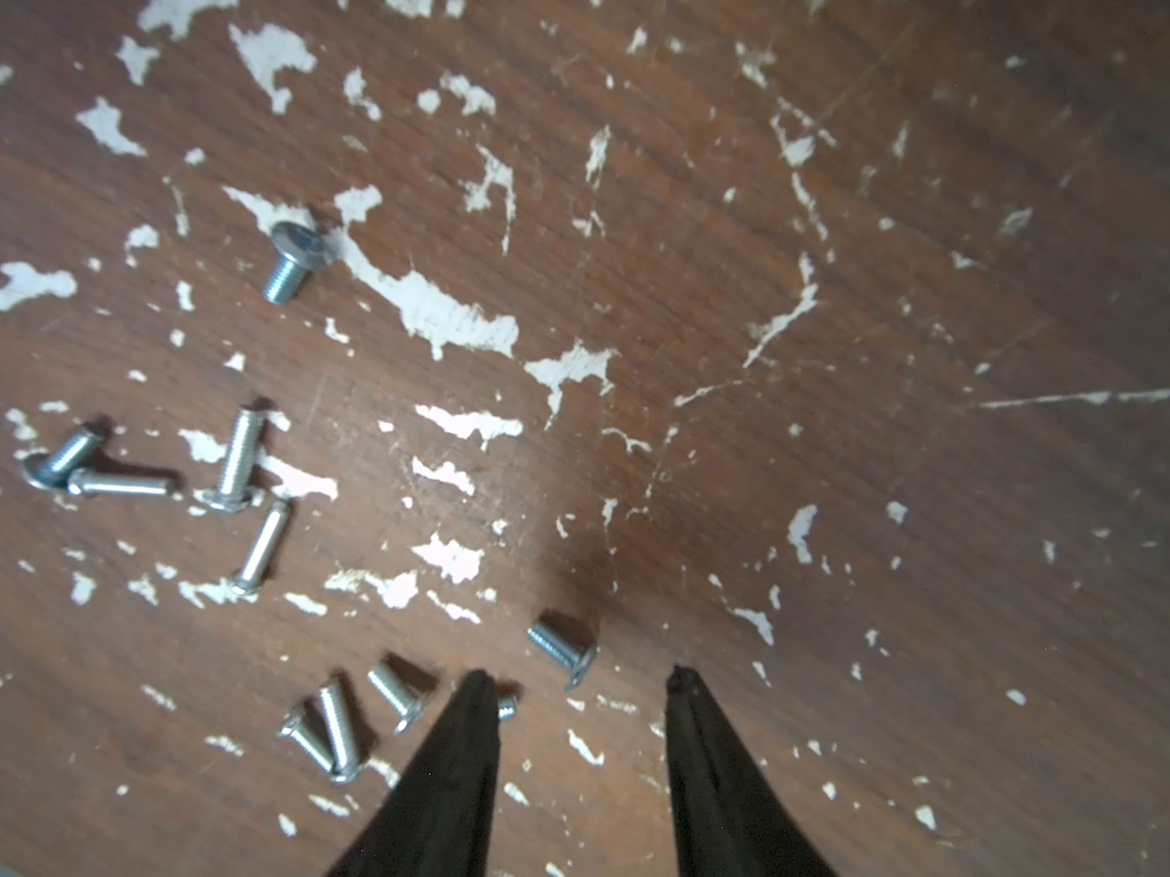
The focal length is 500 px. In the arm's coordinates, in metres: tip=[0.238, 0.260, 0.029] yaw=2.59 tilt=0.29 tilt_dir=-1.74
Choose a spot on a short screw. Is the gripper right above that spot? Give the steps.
Short screw: at (406, 701)
Where the gripper would land: (590, 629)
Offset right in the image ≈ -0.044 m
Offset up in the image ≈ -0.019 m
Image right, in the arm's axes = (cos(yaw), sin(yaw)) = (cos(2.59), sin(2.59)) = (-0.852, 0.524)
Image up, in the arm's axes = (-sin(yaw), cos(yaw)) = (-0.524, -0.852)
Move = offset right × image right + offset up × image up = -0.044 × (-0.852, 0.524) + (-0.019) × (-0.524, -0.852) = (0.047, -0.007) m
Goal = tip + move = (0.238, 0.260) + (0.047, -0.007) = (0.285, 0.253) m
Distance to move = √(0.047² + (-0.007)²) = 0.048 m
Lined up (within 0.02 m)? 0.048 ≥ 0.02, so no
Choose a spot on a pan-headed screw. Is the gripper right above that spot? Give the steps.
Pan-headed screw: at (331, 695)
Where the gripper would land: (590, 629)
Offset right in the image ≈ -0.065 m
Offset up in the image ≈ -0.021 m
Image right, in the arm's axes = (cos(yaw), sin(yaw)) = (cos(2.59), sin(2.59)) = (-0.852, 0.524)
Image up, in the arm's axes = (-sin(yaw), cos(yaw)) = (-0.524, -0.852)
Move = offset right × image right + offset up × image up = -0.065 × (-0.852, 0.524) + (-0.021) × (-0.524, -0.852) = (0.066, -0.016) m
Goal = tip + move = (0.238, 0.260) + (0.066, -0.016) = (0.304, 0.244) m
Distance to move = √(0.066² + (-0.016)²) = 0.068 m
Lined up (within 0.02 m)? 0.068 ≥ 0.02, so no
